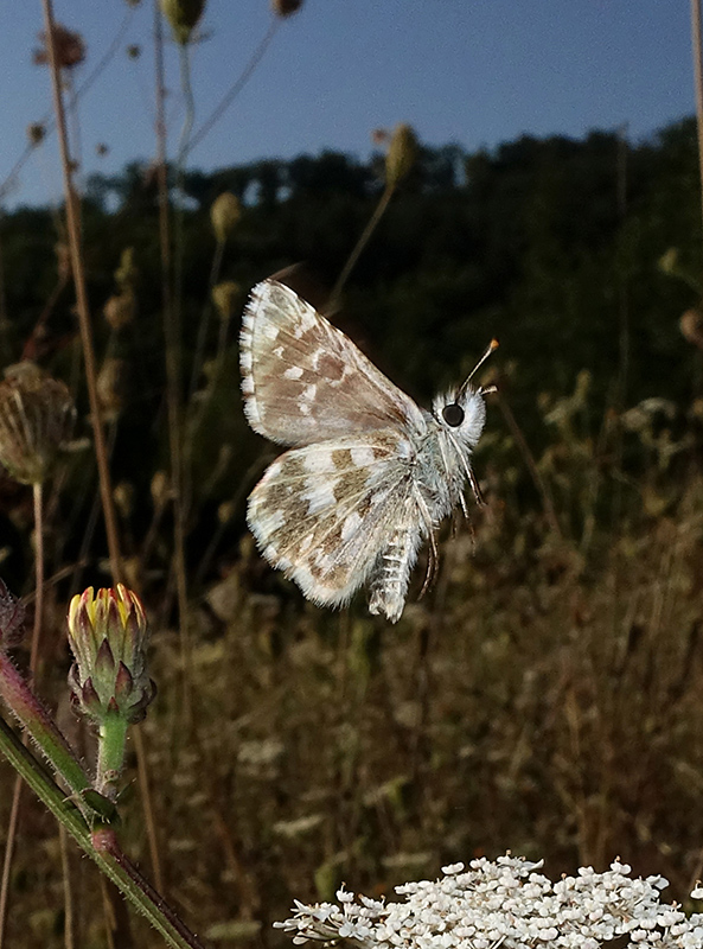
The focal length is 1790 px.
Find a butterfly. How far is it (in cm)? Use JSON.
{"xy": [346, 456], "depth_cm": 13.2}
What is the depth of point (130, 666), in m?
0.102
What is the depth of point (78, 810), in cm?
9.5
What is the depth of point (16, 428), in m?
0.150
